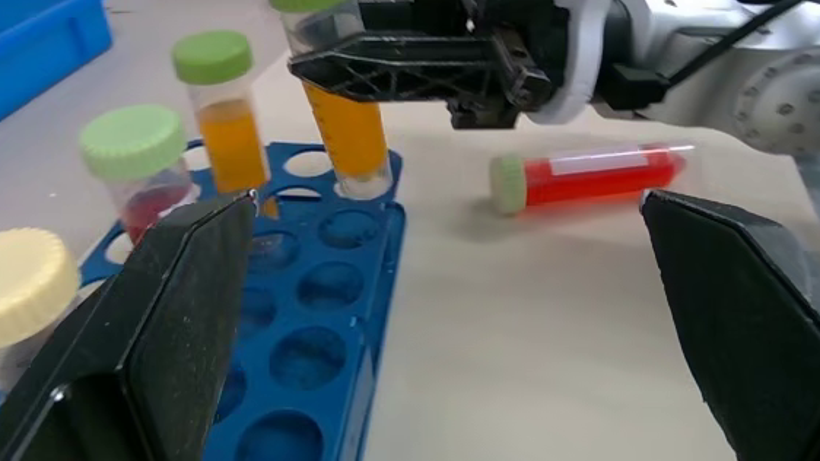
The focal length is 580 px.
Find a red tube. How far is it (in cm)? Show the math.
Pixel: (594, 177)
Edges: (490, 186), (679, 172)
Apparent span = √((679 − 490)² + (186 − 172)²) = 190 px
Actual span ≈ 10.9 cm
Distance = focal length × actual span / apparent span = 580 × 10.9 / 190 = 33.3 cm
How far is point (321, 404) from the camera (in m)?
0.193
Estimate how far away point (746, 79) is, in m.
0.237
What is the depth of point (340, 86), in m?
0.224
